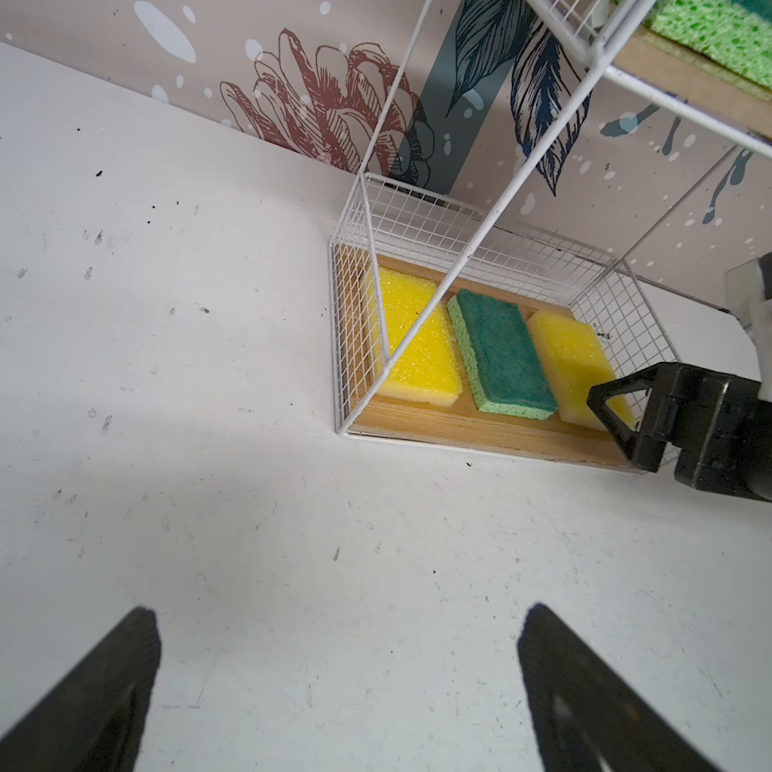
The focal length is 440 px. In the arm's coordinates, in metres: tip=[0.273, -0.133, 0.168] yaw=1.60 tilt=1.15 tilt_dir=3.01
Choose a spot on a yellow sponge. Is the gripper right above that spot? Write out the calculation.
Yellow sponge: pixel (568, 347)
Spot straight below the gripper: (218, 687)
Gap right in the image ≈ 0.292 m
Gap up in the image ≈ 0.262 m
Image right, in the arm's axes = (cos(yaw), sin(yaw)) = (cos(1.60), sin(1.60)) = (-0.029, 1.000)
Image up, in the arm's axes = (-sin(yaw), cos(yaw)) = (-1.000, -0.029)
Move = gap right · image right + gap up · image up = 0.292 · (-0.029, 1.000) + 0.262 · (-1.000, -0.029) = (-0.270, 0.284) m
New position = tip + move = (0.273, -0.133) + (-0.270, 0.284) = (0.003, 0.151) m
Length of the move = √((-0.270)² + 0.284²) = 0.392 m
Lined up (within 0.02 m)? 0.392 ≥ 0.02, so no
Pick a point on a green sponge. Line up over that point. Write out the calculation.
Green sponge: pixel (491, 330)
Spot straight below the gripper: (218, 687)
Gap right in the image ≈ 0.198 m
Gap up in the image ≈ 0.251 m
Image right, in the arm's axes = (cos(yaw), sin(yaw)) = (cos(1.60), sin(1.60)) = (-0.029, 1.000)
Image up, in the arm's axes = (-sin(yaw), cos(yaw)) = (-1.000, -0.029)
Move = gap right · image right + gap up · image up = 0.198 · (-0.029, 1.000) + 0.251 · (-1.000, -0.029) = (-0.257, 0.191) m
New position = tip + move = (0.273, -0.133) + (-0.257, 0.191) = (0.016, 0.058) m
Length of the move = √((-0.257)² + 0.191²) = 0.320 m
Lined up to begin with (within 0.02 m)? 0.320 ≥ 0.02, so no
